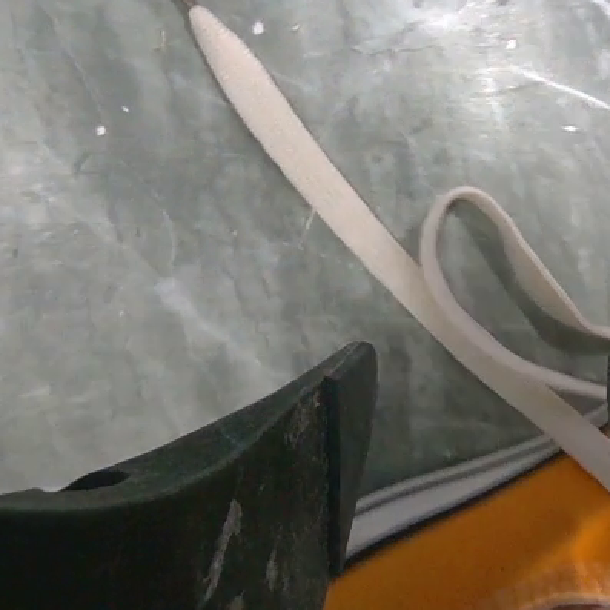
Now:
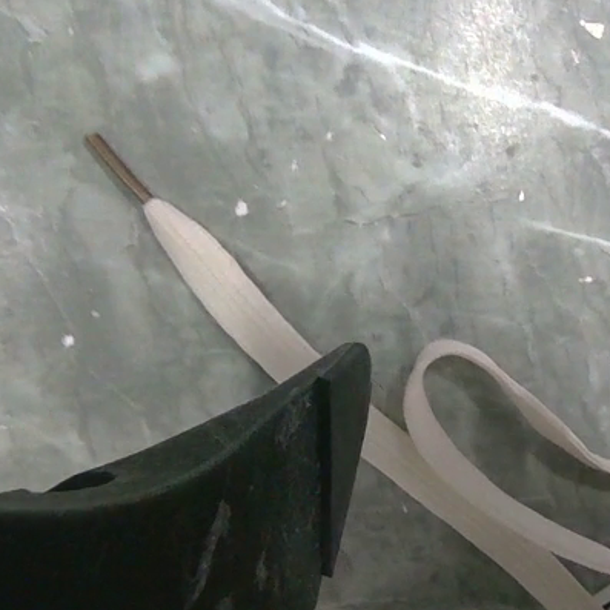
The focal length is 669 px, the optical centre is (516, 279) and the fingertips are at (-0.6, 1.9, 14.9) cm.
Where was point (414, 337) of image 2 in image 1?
[410, 162]
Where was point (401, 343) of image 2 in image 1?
[399, 166]
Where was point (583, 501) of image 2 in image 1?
[561, 335]
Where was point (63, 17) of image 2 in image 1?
out of view
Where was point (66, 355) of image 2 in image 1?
[99, 143]
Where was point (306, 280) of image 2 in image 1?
[314, 99]
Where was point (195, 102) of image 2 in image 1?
out of view
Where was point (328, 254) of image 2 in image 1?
[334, 78]
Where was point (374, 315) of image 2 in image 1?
[374, 138]
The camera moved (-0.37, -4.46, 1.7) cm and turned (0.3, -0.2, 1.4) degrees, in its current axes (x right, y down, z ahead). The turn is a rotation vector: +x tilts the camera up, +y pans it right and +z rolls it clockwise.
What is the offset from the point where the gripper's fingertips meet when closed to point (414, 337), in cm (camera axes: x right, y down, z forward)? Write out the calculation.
In image 1: (410, 162)
Lens distortion: small
Without the rotation = (410, 162) rotated by (-0.3, 0.2, -1.4) degrees = (410, 168)
Disparity in y = 168 - 337 = -169 px
Pixels from centre = 168 - 279 = -111 px
Depth = (focal length * move down - pixels from centre * move ahead) / disparity = (669 * (-4.46) - (-111) * 1.7) / (-169) = (-2983.74 - (-188.7)) / (-169) = -2795.04 / (-169) = 16.5 cm
Right of the camera = (x - centre x) * depth / focal length = (414 - 516) * 16.5 / 669 = -2.5 cm
Down from the camera = (y - centre y) * depth / focal length = (337 - 279) * 16.5 / 669 = 1.4 cm
From the fingertips = (right, down, depth) - fingertips = (-2.5, 1.4, 16.5) - (-0.6, 1.9, 14.9) = (-1.9, -0.5, 1.6) cm
Would the fingertips close on that exact spot? maybe
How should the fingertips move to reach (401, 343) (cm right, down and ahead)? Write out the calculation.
In image 1: (399, 166)
Lens distortion: small
Without the rotation = (399, 166) rotated by (-0.3, 0.2, -1.4) degrees = (399, 173)
Disparity in y = 173 - 343 = -170 px
Pixels from centre = 173 - 279 = -106 px
Depth = (focal length * move down - pixels from centre * move ahead) / disparity = (669 * (-4.46) - (-106) * 1.7) / (-170) = (-2983.74 - (-180.2)) / (-170) = -2803.54 / (-170) = 16.5 cm
Right of the camera = (x - centre x) * depth / focal length = (401 - 516) * 16.5 / 669 = -2.8 cm
Down from the camera = (y - centre y) * depth / focal length = (343 - 279) * 16.5 / 669 = 1.6 cm
From the fingertips = (right, down, depth) - fingertips = (-2.8, 1.6, 16.5) - (-0.6, 1.9, 14.9) = (-2.2, -0.3, 1.6) cm
Would the fingertips close on that exact spot? maybe
